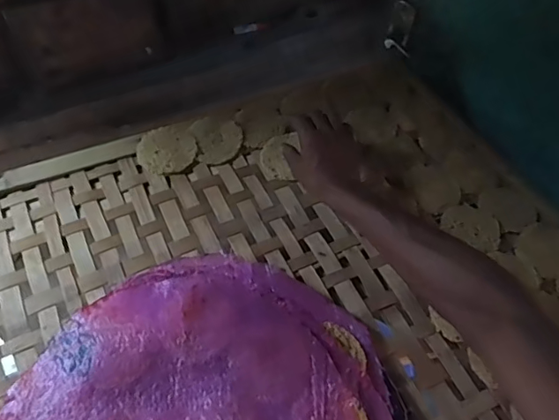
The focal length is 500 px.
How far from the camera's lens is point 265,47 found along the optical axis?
3.272 ft

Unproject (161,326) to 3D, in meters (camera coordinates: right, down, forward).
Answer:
(-0.118, 0.117, 0.518)

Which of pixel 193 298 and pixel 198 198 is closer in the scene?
pixel 193 298

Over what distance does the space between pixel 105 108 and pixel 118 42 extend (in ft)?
0.421

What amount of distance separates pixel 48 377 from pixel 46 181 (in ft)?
0.946

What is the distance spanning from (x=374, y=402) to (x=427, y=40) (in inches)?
22.12

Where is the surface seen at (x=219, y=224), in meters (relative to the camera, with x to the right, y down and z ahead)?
(-0.077, 0.018, 0.653)

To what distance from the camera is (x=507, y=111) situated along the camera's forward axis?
2.453 feet

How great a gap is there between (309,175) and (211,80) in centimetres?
48.6

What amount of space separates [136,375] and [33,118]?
0.628 metres

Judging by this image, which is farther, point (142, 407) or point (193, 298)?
point (193, 298)

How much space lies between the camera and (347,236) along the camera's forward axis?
642 mm

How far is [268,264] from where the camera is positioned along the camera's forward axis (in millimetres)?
608

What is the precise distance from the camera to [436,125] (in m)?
0.739

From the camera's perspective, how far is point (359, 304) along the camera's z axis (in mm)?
591

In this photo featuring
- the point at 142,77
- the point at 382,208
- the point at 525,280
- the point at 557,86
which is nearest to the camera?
the point at 382,208

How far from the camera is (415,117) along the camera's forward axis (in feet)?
2.468

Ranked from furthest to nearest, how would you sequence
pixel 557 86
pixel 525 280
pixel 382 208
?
pixel 557 86 → pixel 525 280 → pixel 382 208

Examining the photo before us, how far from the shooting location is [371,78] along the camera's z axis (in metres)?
0.814

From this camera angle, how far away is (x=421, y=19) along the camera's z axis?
2.519ft

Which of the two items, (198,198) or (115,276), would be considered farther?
(198,198)

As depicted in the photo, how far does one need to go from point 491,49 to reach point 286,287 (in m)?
0.466

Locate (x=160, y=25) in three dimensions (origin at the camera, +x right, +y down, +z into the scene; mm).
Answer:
(-225, -351, 955)
